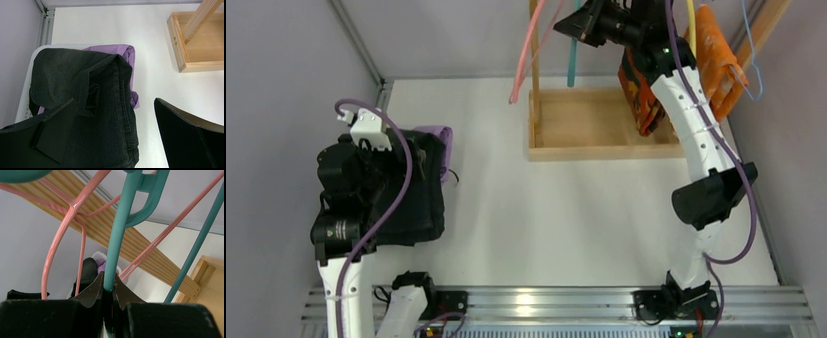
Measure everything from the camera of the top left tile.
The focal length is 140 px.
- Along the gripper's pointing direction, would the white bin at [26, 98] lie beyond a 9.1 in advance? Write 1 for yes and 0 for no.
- 0
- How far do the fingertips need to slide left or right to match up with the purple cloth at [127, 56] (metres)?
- Right 0.030 m.
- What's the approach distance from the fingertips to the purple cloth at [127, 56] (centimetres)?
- 17.4 cm.
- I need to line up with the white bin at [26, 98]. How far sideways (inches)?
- Left 8.6 in.
